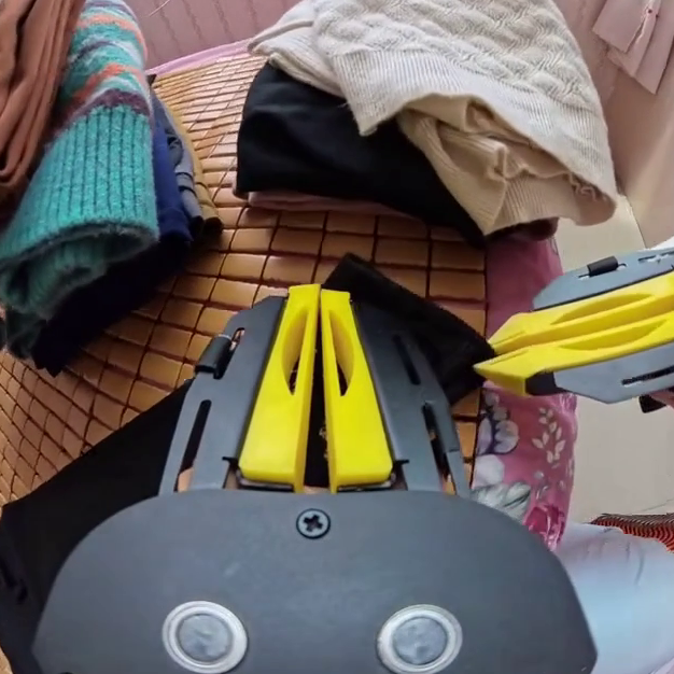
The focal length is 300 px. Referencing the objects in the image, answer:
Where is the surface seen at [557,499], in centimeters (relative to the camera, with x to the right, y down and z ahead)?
(15.0, 11.8, 16.4)

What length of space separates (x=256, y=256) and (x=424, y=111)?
0.178 metres

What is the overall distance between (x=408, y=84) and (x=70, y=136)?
0.242 meters

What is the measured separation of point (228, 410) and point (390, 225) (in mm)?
211

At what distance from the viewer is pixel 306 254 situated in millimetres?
244

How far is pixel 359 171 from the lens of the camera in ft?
0.646

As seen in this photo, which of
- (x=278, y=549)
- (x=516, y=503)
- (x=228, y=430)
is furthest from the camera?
(x=516, y=503)

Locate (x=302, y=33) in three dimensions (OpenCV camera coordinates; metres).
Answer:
(-0.033, -0.298, 0.201)

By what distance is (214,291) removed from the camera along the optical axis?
25.4 cm

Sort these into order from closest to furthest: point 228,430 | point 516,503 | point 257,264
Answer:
1. point 228,430
2. point 516,503
3. point 257,264

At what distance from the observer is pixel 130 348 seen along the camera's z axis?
0.839 ft

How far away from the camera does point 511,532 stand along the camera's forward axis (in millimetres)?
49

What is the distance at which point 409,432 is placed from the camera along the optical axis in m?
0.074

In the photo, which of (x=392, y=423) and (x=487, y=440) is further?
(x=487, y=440)

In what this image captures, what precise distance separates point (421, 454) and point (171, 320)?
0.257m

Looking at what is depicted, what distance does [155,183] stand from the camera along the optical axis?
0.609 ft

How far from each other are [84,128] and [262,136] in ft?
0.468

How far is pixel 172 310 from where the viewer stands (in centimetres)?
25.8

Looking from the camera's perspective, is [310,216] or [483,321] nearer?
[483,321]

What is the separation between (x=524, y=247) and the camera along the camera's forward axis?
20.9cm

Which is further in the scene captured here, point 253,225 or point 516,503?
point 253,225

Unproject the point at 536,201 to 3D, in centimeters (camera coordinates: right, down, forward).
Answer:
(13.3, -8.3, 16.0)
